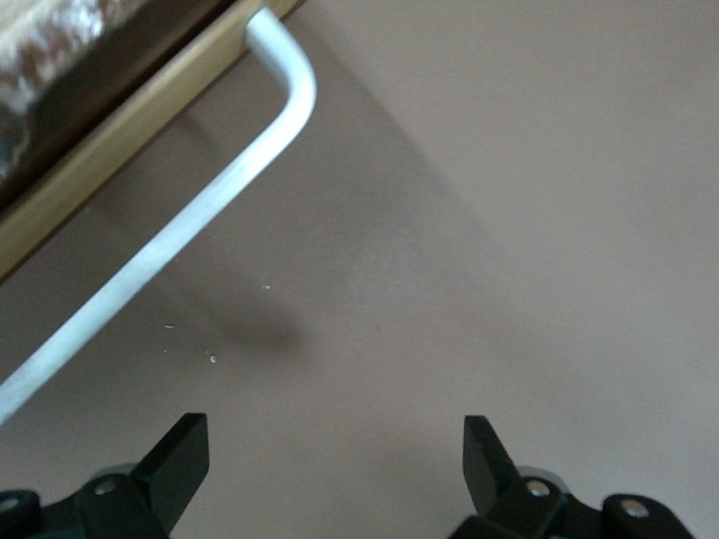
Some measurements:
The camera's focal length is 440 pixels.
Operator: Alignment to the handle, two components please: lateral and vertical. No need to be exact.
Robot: 17 millimeters left, then 133 millimeters up
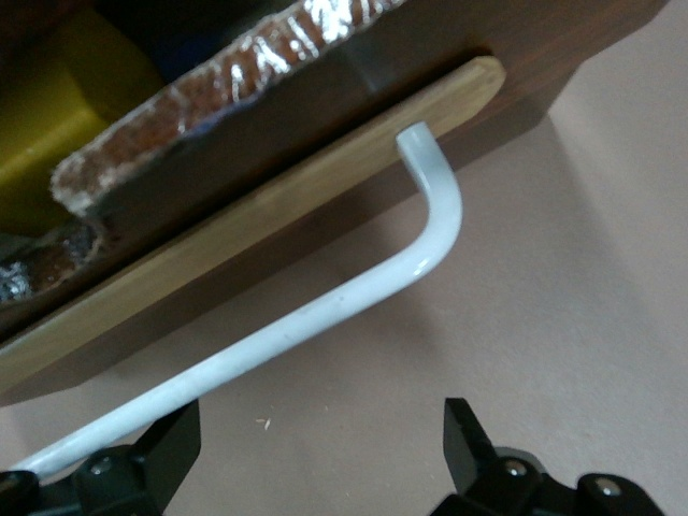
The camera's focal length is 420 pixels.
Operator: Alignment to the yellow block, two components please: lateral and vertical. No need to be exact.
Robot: 70 millimeters left, then 117 millimeters up
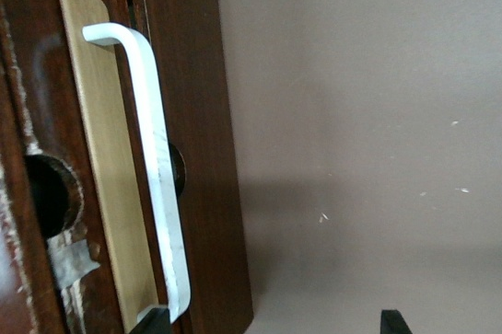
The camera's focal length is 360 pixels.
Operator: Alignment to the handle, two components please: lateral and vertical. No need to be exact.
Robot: 84 millimeters left, then 140 millimeters up
